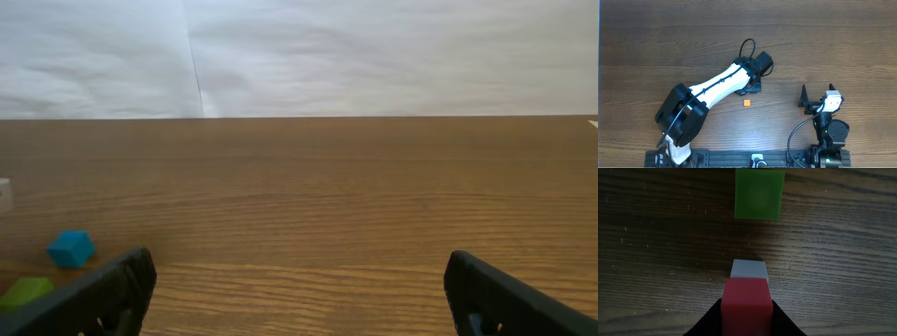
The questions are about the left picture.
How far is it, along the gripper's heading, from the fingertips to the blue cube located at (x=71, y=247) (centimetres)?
About 15.8 cm.
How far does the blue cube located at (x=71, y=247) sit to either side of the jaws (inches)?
Roughly 9.2 in left.
